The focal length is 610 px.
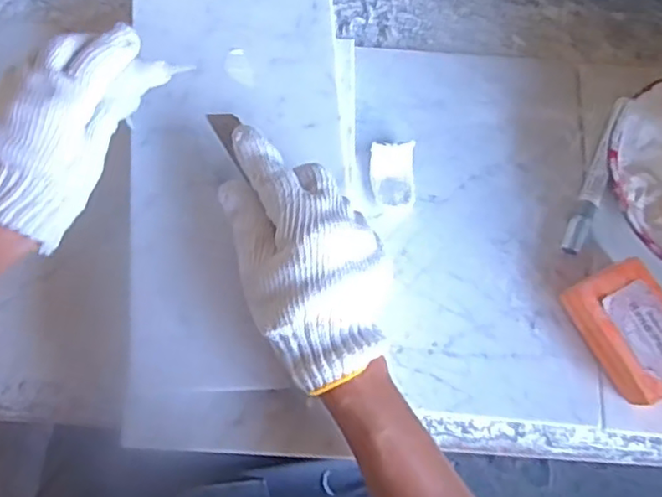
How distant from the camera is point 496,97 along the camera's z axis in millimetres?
541

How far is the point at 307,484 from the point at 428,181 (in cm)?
27.4

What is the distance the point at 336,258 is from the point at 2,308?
0.917 ft

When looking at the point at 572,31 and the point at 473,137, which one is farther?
the point at 572,31

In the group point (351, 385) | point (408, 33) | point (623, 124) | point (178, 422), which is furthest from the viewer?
point (408, 33)

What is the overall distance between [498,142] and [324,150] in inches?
6.99

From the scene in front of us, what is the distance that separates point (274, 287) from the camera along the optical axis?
0.35 m

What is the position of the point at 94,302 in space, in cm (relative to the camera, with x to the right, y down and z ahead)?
(-18.6, 4.2, 46.3)

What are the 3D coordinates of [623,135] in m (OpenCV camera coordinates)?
(0.218, -0.088, 0.499)

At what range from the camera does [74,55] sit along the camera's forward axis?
0.34 metres

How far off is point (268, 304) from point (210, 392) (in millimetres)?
86

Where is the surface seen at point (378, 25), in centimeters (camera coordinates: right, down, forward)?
(4.2, -20.5, 56.0)

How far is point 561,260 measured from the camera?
20.63 inches

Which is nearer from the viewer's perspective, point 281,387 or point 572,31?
point 281,387

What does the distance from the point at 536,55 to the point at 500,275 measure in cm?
20.7

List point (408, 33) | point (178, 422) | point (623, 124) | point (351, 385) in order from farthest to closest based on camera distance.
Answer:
point (408, 33) → point (623, 124) → point (178, 422) → point (351, 385)

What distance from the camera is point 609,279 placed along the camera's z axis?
49.7cm

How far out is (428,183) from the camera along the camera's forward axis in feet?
1.71

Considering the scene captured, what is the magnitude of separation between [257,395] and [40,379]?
18.1 cm

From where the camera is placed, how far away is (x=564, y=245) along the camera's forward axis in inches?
20.29

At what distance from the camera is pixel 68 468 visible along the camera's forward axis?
1.745 ft

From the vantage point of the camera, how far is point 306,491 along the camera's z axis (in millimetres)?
534

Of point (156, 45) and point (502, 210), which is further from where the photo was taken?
point (502, 210)
